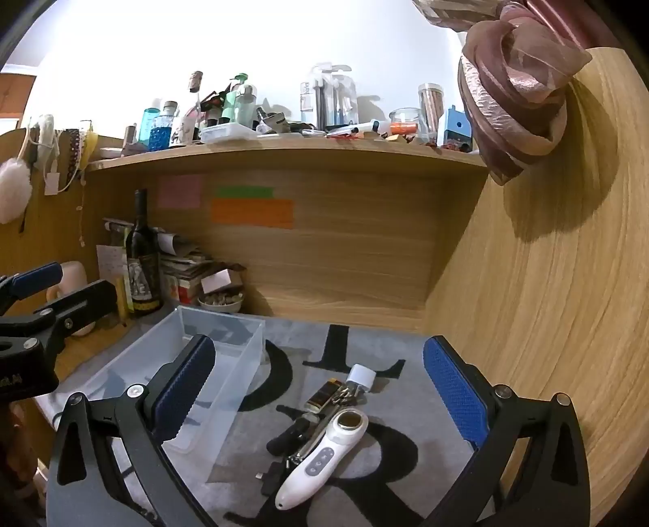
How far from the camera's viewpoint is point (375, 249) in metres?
0.539

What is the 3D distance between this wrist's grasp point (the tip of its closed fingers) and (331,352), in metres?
0.336

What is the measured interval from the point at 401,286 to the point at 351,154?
0.333m

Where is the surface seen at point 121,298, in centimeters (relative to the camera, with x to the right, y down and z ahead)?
(-45.9, 6.9, 45.3)

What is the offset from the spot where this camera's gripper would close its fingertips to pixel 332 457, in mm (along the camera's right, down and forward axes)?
(14, 162, 80)

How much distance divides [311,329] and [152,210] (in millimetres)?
543

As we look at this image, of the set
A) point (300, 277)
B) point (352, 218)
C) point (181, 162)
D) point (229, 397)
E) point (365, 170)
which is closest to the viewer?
point (229, 397)

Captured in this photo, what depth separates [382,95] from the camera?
466 millimetres

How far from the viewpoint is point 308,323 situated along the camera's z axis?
537 millimetres

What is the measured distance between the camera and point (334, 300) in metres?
0.578

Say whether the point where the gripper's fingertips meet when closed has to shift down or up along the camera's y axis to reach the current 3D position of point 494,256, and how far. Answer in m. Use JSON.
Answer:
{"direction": "up", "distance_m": 0.054}

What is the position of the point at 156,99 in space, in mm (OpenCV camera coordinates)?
(-381, -400, 397)

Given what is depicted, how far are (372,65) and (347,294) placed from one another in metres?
0.565

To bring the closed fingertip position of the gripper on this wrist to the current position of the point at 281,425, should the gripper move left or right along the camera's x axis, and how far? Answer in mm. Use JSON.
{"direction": "left", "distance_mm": 47}

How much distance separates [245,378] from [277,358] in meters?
0.104

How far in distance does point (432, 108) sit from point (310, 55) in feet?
1.086

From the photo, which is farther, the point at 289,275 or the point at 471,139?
the point at 289,275

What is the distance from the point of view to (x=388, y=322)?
57.3 cm

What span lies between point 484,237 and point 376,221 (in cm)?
25.8

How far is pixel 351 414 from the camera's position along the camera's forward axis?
26.2cm

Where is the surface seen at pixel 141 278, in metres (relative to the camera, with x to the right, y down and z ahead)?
(-0.352, 0.018, 0.412)

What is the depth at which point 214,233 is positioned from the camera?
0.575 meters

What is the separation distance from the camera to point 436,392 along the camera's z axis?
330 millimetres

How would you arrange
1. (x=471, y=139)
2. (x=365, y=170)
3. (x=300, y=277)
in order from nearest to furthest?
(x=471, y=139) → (x=365, y=170) → (x=300, y=277)

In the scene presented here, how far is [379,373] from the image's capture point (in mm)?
389

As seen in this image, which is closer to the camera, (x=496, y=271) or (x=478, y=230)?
(x=496, y=271)

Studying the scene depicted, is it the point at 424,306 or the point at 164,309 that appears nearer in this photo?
the point at 164,309
